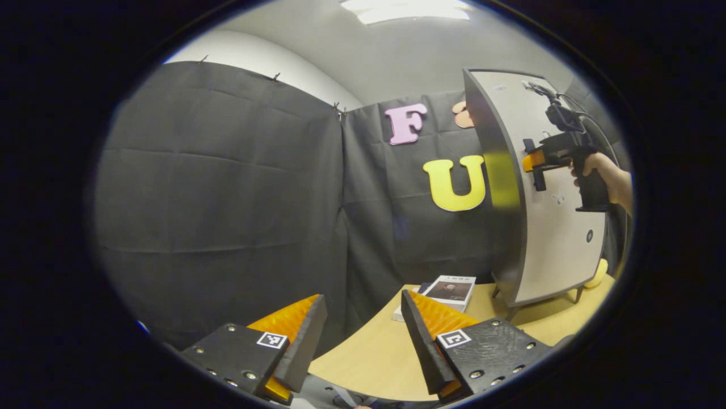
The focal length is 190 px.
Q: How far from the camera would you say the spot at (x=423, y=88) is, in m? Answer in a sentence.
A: The spot at (x=423, y=88) has a depth from the camera of 2.115 metres.
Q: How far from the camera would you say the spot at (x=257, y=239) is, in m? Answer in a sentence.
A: The spot at (x=257, y=239) has a depth from the camera of 0.645 metres.
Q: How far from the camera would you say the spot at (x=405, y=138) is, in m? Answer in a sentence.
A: The spot at (x=405, y=138) has a depth from the camera of 1.060 metres.
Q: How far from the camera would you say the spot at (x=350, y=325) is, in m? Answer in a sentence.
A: The spot at (x=350, y=325) has a depth from the camera of 0.993 metres.
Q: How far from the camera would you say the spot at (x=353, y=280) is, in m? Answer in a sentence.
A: The spot at (x=353, y=280) has a depth from the camera of 1.091 metres.
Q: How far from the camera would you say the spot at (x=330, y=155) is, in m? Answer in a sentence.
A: The spot at (x=330, y=155) has a depth from the camera of 1.111 metres.
